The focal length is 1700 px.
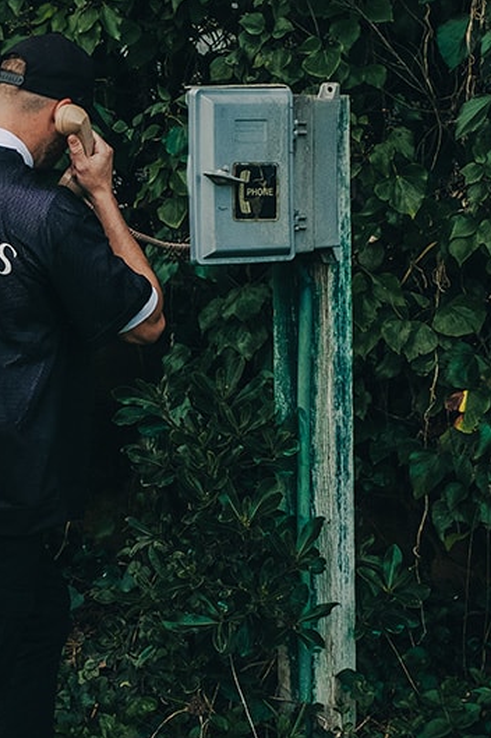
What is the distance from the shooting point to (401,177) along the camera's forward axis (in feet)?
13.8

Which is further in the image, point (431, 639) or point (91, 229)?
point (431, 639)

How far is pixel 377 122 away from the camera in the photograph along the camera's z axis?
4.38m

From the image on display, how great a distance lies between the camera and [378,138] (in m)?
4.39

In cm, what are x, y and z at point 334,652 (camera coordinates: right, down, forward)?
(21, 66, 399)

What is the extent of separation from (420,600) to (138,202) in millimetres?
1296

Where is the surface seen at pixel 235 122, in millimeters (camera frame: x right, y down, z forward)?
(-23, -531, 3675)

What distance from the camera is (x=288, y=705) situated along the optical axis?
13.3ft

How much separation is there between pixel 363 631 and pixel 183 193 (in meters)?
1.22

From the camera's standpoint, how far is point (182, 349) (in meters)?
4.45

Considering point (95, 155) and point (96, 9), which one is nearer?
point (95, 155)

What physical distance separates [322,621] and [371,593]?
18 centimetres

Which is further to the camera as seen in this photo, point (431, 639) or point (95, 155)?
point (431, 639)

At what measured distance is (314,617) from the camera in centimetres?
392

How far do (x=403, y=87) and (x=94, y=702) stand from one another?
1.74 metres

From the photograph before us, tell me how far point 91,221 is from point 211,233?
29cm

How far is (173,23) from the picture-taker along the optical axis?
4465 millimetres

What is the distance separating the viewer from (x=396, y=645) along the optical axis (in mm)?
4446

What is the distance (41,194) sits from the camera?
3468mm

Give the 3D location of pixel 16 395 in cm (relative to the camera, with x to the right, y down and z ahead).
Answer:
(-47, 5, 349)

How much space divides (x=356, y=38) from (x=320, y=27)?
0.12m
